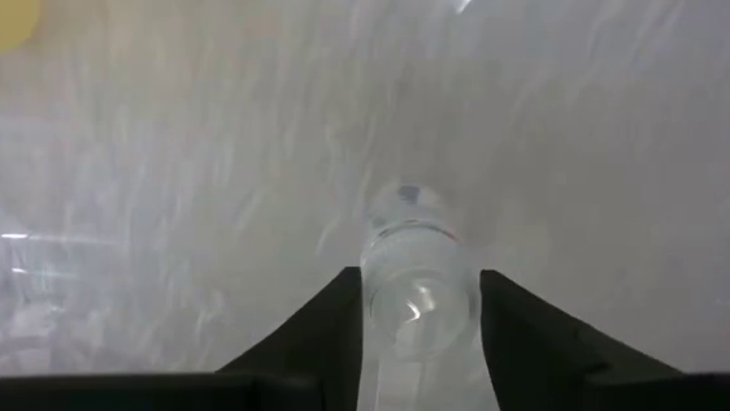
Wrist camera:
**Find the distance between the bottle at (413, 268) and the camera. (Unit: centimetres) Leave out the unit.**
9.8

**The spot at pixel (95, 315) closer than the spot at pixel (356, 304)?**
no

**Of the spot at pixel (557, 278) and the spot at pixel (440, 3), which is a longer way from the camera?**
spot at pixel (557, 278)

**Along the viewing direction, how far away is the spot at pixel (547, 47)? (Unit: centimetres) Leave out the unit.**
13.8

**Depth-wise, the spot at pixel (417, 383) or the spot at pixel (163, 42): which comes first?**
spot at pixel (163, 42)

**Could you work out the distance between the spot at pixel (547, 47) and the bottle at (413, 268)? (Unit: centimetres) Leave out the unit.**
9.3

